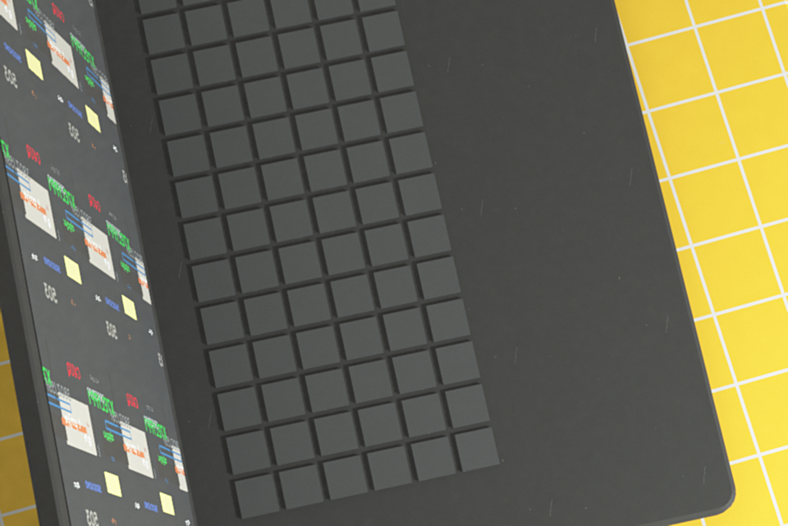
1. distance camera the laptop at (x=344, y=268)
It's roughly 97.8 centimetres from the lens.
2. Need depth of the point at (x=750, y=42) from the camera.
101.6 centimetres from the camera.
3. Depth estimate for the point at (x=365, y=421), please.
Around 96.3 centimetres.
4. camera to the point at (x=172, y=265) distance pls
Its depth is about 97.9 centimetres.
